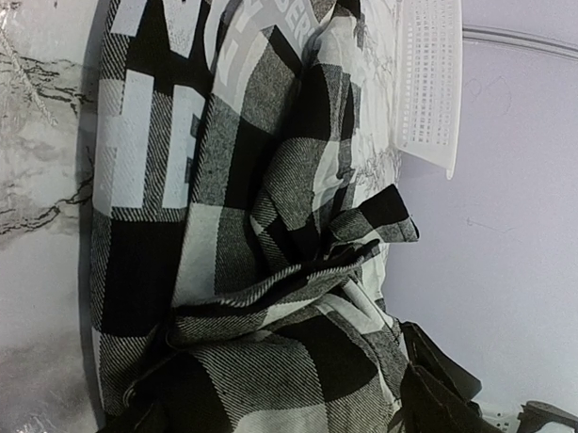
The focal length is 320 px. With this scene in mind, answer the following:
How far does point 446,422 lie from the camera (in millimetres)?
59

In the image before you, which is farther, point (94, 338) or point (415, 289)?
point (415, 289)

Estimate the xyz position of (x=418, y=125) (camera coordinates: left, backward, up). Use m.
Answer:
(-0.205, -0.463, 0.145)

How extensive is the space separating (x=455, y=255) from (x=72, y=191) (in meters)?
0.73

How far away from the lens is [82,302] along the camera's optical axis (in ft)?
0.27

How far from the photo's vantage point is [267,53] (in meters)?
0.12

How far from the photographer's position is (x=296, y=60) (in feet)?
0.47

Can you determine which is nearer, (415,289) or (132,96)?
(132,96)

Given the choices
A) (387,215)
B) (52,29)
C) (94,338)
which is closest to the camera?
(52,29)

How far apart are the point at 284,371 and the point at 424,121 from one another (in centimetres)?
45.9

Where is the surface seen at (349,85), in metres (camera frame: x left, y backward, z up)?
(-0.037, -0.181, 0.080)

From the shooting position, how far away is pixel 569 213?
1.722 ft

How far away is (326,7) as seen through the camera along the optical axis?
0.480ft

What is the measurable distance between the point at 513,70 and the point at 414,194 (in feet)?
1.31

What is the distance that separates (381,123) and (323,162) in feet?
0.99

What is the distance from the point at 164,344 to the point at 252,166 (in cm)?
7.8

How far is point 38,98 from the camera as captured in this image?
6.0cm

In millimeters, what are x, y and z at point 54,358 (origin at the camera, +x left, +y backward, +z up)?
(73, -73, -43)

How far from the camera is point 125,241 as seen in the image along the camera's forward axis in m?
0.08

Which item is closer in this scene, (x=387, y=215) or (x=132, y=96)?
(x=132, y=96)

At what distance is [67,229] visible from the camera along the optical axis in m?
0.08

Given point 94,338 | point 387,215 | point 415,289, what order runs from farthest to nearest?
point 415,289
point 387,215
point 94,338

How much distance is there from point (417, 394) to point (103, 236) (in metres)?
0.10
